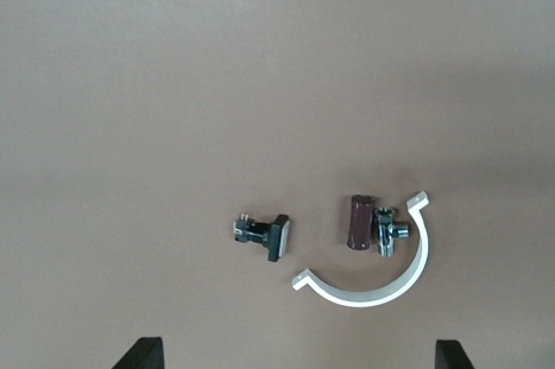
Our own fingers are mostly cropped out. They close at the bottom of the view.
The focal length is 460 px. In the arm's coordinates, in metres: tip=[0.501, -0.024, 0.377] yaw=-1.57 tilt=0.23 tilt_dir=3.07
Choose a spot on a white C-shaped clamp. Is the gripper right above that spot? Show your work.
White C-shaped clamp: pixel (373, 299)
Spot straight below the gripper: (324, 141)
Error right in the picture ≈ 0.058 m
Error up in the picture ≈ -0.202 m
Picture right, in the arm's axes = (cos(yaw), sin(yaw)) = (cos(-1.57), sin(-1.57)) = (0.001, -1.000)
Picture up, in the arm's axes = (-sin(yaw), cos(yaw)) = (1.000, 0.001)
Move = error right * picture right + error up * picture up = 0.058 * (0.001, -1.000) + (-0.202) * (1.000, 0.001) = (-0.202, -0.058) m
Goal = tip + move = (0.501, -0.024) + (-0.202, -0.058) = (0.299, -0.082) m
Distance to move = sqrt((-0.202)^2 + (-0.058)^2) = 0.210 m
Lined up (within 0.02 m)? 0.210 >= 0.02, so no
